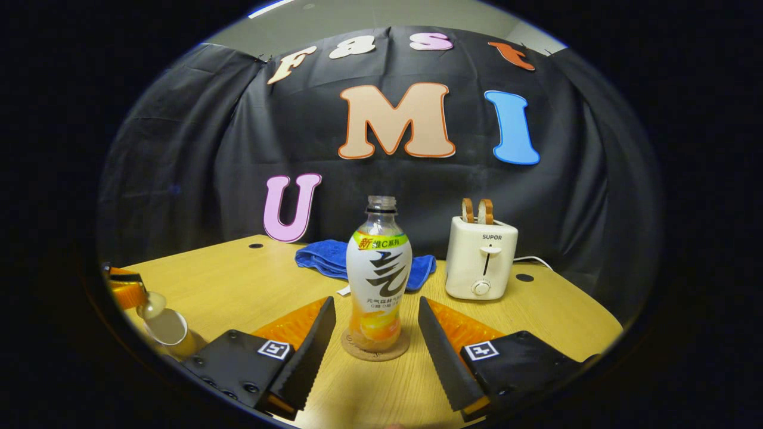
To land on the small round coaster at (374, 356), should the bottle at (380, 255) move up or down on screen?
Down
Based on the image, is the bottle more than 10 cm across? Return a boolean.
False
